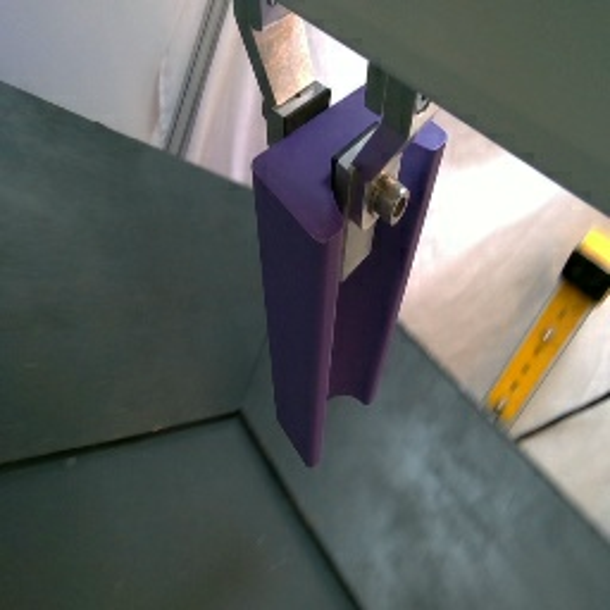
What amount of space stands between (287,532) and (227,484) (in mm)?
67

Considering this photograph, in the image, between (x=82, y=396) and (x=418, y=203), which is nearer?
(x=418, y=203)

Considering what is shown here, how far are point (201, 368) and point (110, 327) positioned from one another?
0.099 metres

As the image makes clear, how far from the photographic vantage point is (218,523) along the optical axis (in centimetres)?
32.4

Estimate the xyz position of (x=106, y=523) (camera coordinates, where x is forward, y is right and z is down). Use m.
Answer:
(0.272, -0.141, 0.119)

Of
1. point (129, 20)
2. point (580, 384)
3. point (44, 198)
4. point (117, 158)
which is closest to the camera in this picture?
point (44, 198)

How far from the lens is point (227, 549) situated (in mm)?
311

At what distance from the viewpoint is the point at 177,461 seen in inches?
13.58

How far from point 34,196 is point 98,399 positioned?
0.128m

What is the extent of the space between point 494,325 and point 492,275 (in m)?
0.050

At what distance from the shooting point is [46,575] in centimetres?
23.1

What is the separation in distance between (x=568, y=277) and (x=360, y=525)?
0.296m

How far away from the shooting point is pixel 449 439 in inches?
15.49

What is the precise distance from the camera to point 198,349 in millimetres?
388

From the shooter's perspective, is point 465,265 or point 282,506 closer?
point 282,506

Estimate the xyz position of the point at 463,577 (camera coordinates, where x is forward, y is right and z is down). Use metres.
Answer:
(0.334, 0.150, 0.183)

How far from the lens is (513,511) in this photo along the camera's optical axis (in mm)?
356

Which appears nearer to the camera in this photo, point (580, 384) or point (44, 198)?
point (44, 198)

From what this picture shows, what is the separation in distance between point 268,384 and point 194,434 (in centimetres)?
9.8

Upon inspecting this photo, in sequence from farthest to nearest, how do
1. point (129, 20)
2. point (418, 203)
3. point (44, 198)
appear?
point (129, 20) > point (44, 198) > point (418, 203)

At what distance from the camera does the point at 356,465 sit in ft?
1.271

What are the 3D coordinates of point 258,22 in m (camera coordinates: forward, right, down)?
(0.100, -0.011, -0.058)

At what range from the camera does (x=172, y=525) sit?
0.300 m
